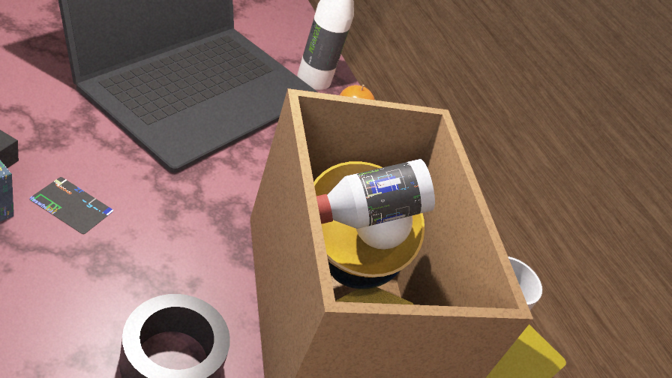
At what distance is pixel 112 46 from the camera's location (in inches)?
40.77

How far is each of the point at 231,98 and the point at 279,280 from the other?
0.426 meters

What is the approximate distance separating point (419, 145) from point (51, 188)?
1.520 feet

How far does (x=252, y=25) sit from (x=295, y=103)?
0.551m

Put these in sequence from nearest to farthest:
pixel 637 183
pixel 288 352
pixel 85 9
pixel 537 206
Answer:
pixel 288 352 → pixel 85 9 → pixel 537 206 → pixel 637 183

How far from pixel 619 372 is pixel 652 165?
1.049m

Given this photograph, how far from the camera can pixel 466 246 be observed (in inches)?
29.56

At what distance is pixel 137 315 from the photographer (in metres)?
0.730

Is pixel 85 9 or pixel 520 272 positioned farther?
pixel 85 9

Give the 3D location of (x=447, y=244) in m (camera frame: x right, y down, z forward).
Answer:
(0.126, 0.063, 0.795)

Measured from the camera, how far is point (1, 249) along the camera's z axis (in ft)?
2.612

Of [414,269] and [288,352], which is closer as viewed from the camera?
[288,352]

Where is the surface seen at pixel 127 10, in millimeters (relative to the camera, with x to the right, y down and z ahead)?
(-308, -264, 1034)

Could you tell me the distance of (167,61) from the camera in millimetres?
1103

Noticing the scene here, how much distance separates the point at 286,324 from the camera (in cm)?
69.9

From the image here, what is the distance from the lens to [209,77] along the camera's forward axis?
1106 mm

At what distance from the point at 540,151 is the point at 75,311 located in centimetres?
198.7

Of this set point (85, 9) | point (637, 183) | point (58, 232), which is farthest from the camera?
point (637, 183)

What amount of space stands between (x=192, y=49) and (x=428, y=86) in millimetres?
1528

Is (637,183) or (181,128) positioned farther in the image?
(637,183)

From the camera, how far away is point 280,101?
1114 millimetres

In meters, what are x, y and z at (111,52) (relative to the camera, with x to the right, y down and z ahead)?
(-0.333, -0.202, 1.038)

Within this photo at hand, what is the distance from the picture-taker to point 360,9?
9.248 ft
